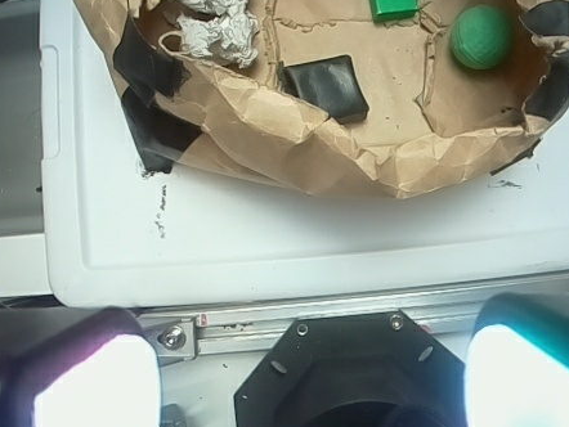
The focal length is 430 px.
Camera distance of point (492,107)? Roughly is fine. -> The estimated depth of point (492,107) from the camera is 11 inches.
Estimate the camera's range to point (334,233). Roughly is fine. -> From the viewpoint of this photo, point (334,233) is 11 inches away.
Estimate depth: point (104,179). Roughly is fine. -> The distance from the camera to point (104,179) comes out to 12 inches.
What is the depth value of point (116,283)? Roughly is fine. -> The distance between the lens and point (116,283) is 11 inches.
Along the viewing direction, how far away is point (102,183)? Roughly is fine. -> In this image, the depth of point (102,183) is roughly 12 inches.
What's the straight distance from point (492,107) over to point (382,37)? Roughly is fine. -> The actual distance between point (492,107) and point (382,37) is close to 3 inches.
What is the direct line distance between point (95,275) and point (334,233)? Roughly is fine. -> The segment joining point (95,275) and point (334,233) has a length of 6 inches.
